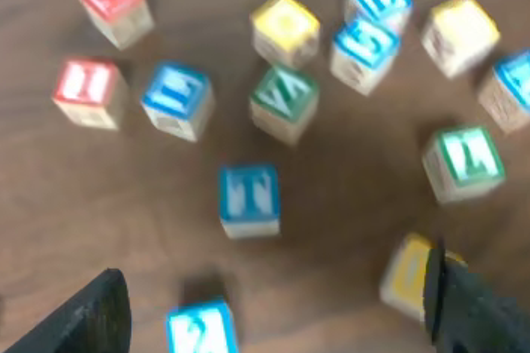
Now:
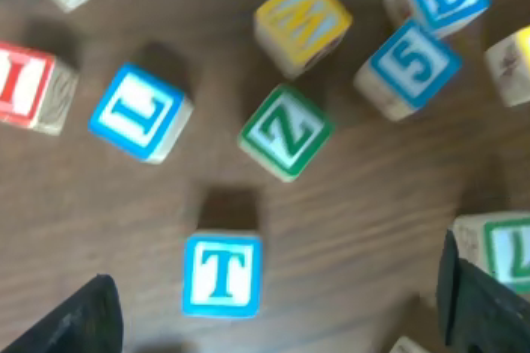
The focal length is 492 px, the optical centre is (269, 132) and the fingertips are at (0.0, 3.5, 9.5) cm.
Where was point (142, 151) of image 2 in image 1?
[183, 117]
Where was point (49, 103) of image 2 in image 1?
[112, 97]
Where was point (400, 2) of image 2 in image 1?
[352, 8]
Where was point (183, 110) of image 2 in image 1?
[209, 96]
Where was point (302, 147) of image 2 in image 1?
[298, 103]
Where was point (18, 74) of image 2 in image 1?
[91, 77]
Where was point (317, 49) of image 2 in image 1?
[299, 40]
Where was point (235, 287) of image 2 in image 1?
[260, 202]
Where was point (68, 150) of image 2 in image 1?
[123, 141]
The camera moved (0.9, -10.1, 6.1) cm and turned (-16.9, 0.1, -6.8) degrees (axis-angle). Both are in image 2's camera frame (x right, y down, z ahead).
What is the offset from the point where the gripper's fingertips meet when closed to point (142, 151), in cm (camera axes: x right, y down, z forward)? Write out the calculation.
Match in image 1: (183, 117)
Lens distortion: small
With the camera's turn undone = (183, 117) rotated by (16.9, -0.1, 6.8) degrees = (189, -45)
Parallax in y = -45 - 151 = -196 px
Pixels from centre = -45 - 132 = -177 px
Depth = (focal length · move down - pixels from centre · move ahead) / parallax = (492 · (-10.1) - (-177) · 6.1) / (-196) = (-4969.2 - (-1079.7)) / (-196) = -3889.5 / (-196) = 19.8 cm
Right of the camera = (x - centre x) · depth / focal length = (142 - 269) · 19.8 / 492 = -5.1 cm
Down from the camera = (y - centre y) · depth / focal length = (151 - 132) · 19.8 / 492 = 0.8 cm
From the fingertips = (right, down, depth) - fingertips = (-5.1, 0.8, 19.8) - (0.0, 3.5, 9.5) = (-5.1, -2.7, 10.3) cm
Between the fingers? no
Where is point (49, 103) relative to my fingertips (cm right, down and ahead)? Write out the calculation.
Match in image 1: (112, 97)
Lens distortion: small
With the camera's turn undone = (112, 97) rotated by (16.9, -0.1, 6.8) degrees = (114, -77)
Parallax in y = -77 - 103 = -180 px
Pixels from centre = -77 - 132 = -209 px
Depth = (focal length · move down - pixels from centre · move ahead) / parallax = (492 · (-10.1) - (-209) · 6.1) / (-180) = (-4969.2 - (-1274.9)) / (-180) = -3694.3 / (-180) = 20.5 cm
Right of the camera = (x - centre x) · depth / focal length = (49 - 269) · 20.5 / 492 = -9.2 cm
Down from the camera = (y - centre y) · depth / focal length = (103 - 132) · 20.5 / 492 = -1.2 cm
From the fingertips = (right, down, depth) - fingertips = (-9.2, -1.2, 20.5) - (0.0, 3.5, 9.5) = (-9.2, -4.7, 11.0) cm
Between the fingers? no
